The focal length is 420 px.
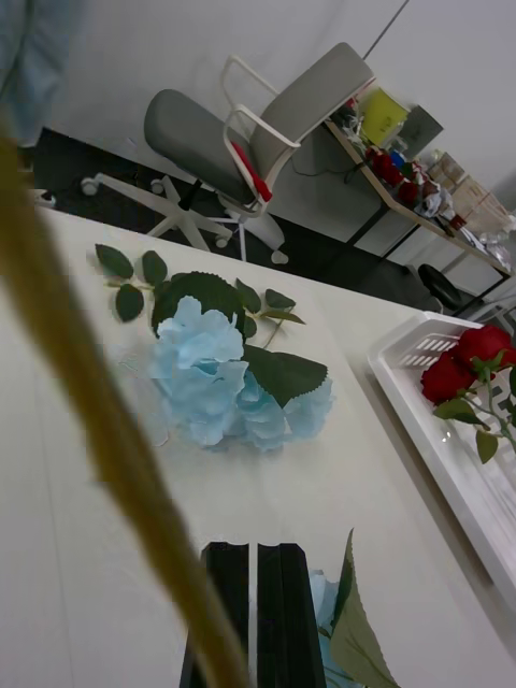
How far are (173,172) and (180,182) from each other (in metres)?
0.057

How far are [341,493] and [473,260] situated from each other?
12.946ft

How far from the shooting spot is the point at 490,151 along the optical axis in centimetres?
288.4

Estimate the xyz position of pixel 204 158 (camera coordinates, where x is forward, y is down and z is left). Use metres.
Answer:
(1.411, -0.625, 0.171)

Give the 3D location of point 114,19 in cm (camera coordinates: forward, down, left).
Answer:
(155.3, -121.1, 52.6)

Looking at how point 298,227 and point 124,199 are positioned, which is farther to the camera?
point 298,227

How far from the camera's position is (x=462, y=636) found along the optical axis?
0.419 meters

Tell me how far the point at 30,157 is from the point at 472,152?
8.848 ft

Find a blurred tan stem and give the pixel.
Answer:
(96, 431)

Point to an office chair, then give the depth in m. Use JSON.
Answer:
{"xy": [247, 130], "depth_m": 1.859}

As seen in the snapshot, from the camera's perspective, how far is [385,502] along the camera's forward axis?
47.3 cm

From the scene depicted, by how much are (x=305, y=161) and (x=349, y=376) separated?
7.092 feet

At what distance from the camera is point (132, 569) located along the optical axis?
274 mm

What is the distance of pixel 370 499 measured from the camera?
0.461m

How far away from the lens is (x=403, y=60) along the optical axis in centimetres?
210.0

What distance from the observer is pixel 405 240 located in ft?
11.436

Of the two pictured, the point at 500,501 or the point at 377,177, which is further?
the point at 377,177

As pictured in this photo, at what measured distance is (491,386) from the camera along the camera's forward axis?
713mm

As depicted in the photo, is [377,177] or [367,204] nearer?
[377,177]
